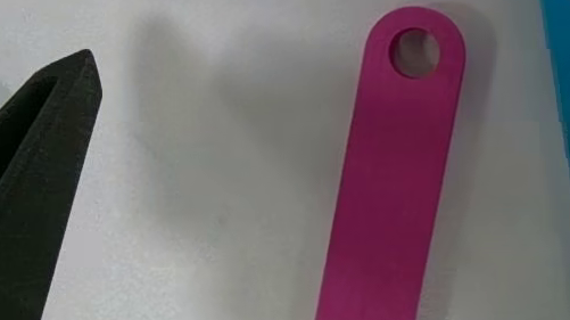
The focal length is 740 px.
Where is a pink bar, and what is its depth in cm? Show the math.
Location: (404, 109)
Opposite edges: (329, 246), (424, 264)
Apparent size = √((424 - 329)² + (264 - 246)²) = 97 px
Actual size ≈ 1.7 cm
Distance = focal length × actual size / apparent size = 740 × 1.7 / 97 = 13.0 cm
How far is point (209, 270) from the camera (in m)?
0.145
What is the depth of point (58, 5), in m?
0.150
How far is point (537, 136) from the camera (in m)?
0.135
